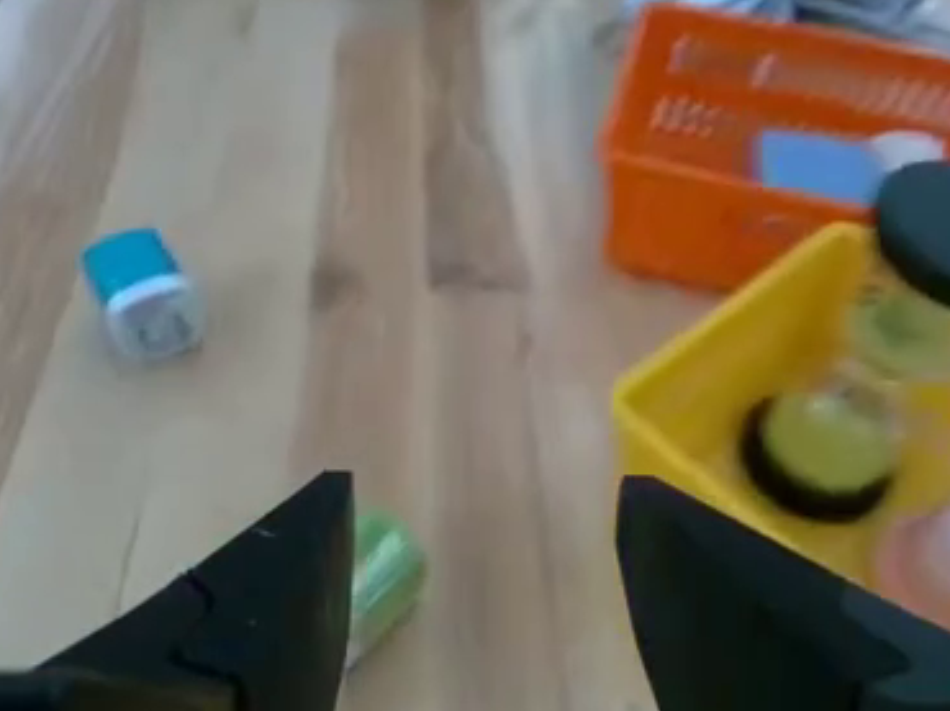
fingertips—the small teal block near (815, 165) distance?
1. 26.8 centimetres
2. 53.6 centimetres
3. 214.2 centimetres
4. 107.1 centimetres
1
